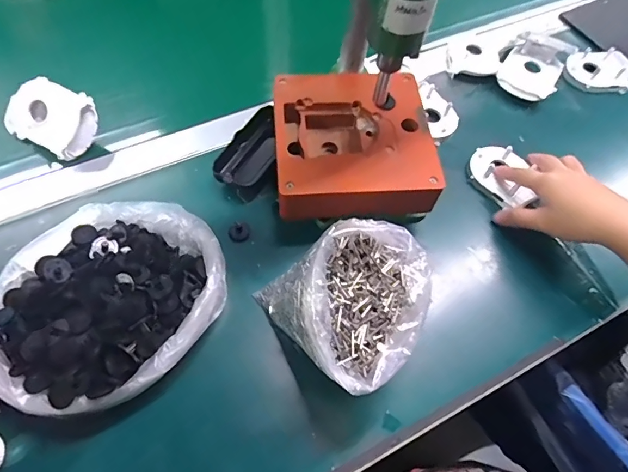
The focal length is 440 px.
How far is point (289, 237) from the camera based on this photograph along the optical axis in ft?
1.47

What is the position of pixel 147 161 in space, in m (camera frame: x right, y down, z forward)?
(-0.194, -0.087, 0.510)

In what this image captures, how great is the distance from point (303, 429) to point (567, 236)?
0.954 feet

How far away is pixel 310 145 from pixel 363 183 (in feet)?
0.24

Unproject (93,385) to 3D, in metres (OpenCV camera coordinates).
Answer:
(-0.163, 0.110, 0.323)

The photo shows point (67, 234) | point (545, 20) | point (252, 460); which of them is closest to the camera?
point (252, 460)

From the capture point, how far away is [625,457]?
1.624ft

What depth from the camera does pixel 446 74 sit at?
1.836 feet

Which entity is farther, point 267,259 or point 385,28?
point 267,259

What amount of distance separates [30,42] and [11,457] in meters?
1.28

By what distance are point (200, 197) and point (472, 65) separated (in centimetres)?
37.4

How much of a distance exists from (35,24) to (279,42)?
711 mm

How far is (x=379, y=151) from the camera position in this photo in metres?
0.42

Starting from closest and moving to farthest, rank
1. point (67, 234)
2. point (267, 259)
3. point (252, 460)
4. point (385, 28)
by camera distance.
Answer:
1. point (385, 28)
2. point (252, 460)
3. point (67, 234)
4. point (267, 259)

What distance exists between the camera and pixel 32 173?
1.603ft

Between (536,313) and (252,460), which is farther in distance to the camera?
(536,313)

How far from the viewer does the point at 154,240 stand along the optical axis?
0.40 meters

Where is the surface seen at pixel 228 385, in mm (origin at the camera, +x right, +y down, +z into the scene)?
(-72, 126, 370)

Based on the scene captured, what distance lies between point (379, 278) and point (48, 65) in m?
1.30

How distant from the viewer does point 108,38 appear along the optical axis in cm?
116.1

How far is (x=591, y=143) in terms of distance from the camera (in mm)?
552

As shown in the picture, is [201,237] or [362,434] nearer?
[362,434]

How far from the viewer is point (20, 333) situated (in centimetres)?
33.9
